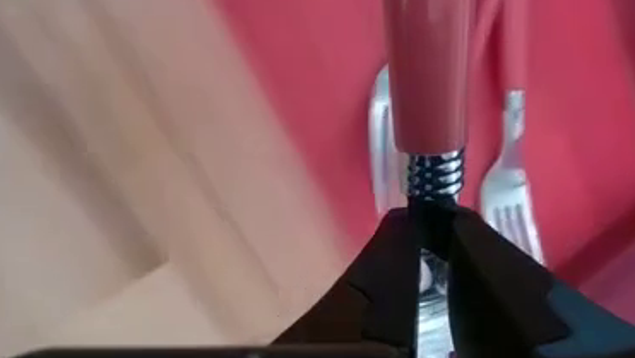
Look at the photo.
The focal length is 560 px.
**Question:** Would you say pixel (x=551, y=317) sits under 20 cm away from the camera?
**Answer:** yes

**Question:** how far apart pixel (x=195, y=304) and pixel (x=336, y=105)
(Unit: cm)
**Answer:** 9.7 cm

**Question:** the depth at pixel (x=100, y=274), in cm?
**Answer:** 22.0 cm

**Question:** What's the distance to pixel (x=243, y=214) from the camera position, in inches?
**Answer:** 9.1 in

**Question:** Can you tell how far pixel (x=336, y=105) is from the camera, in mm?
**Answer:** 229 mm

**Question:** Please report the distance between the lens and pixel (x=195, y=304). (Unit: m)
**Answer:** 0.233 m

